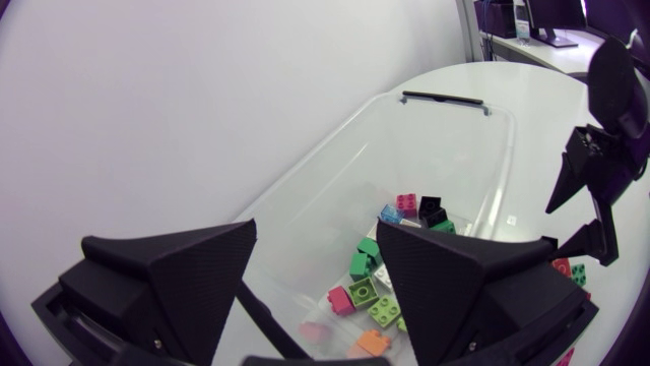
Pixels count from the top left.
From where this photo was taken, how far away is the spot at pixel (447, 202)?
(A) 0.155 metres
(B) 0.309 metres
B
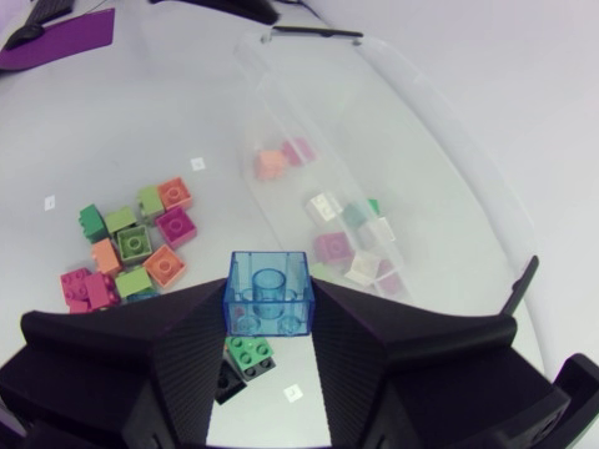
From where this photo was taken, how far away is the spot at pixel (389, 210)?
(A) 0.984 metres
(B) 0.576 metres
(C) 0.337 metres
C
